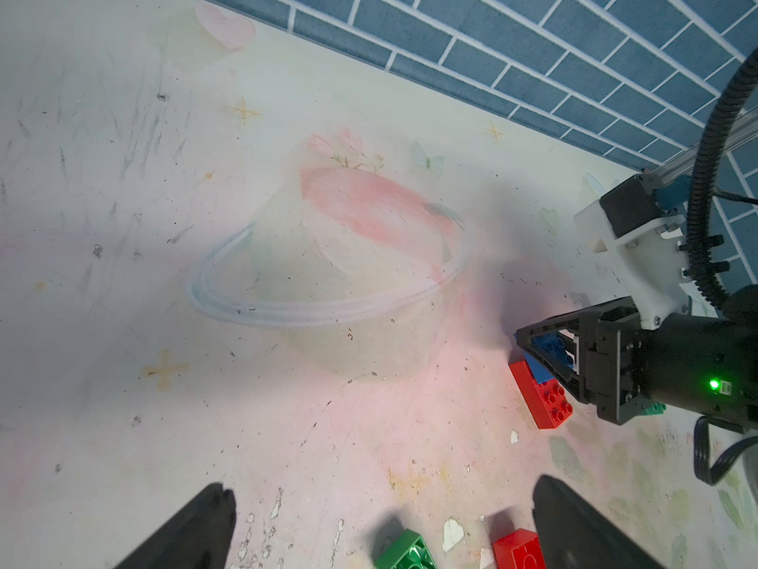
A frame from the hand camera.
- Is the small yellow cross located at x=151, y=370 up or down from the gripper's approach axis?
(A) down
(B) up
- (A)
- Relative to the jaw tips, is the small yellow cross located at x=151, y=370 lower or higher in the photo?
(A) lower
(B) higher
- (B)
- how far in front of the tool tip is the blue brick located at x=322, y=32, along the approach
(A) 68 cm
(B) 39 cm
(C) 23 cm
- (B)
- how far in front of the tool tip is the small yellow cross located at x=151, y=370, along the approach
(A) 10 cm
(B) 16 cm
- (A)
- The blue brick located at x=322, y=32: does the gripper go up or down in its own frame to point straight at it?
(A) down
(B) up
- (B)
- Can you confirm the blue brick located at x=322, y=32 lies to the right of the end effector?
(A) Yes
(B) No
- (B)
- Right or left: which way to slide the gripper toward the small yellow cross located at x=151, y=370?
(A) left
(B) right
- (A)
